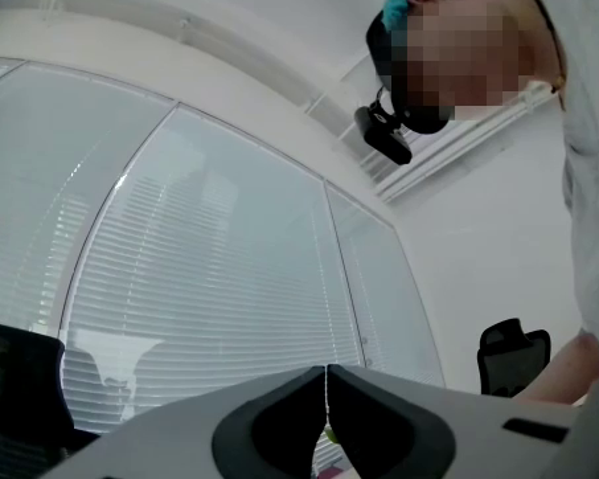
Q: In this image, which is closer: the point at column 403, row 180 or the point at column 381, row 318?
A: the point at column 381, row 318
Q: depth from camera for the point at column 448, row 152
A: approx. 1713 mm
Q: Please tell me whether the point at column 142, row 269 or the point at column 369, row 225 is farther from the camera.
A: the point at column 369, row 225
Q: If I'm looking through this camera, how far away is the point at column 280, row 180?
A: approx. 1167 mm
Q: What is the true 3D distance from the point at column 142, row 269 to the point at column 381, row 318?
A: approx. 1181 mm
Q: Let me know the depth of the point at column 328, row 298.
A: approx. 902 mm
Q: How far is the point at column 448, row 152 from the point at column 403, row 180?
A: approx. 574 mm
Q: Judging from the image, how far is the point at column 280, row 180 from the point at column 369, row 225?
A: approx. 877 mm
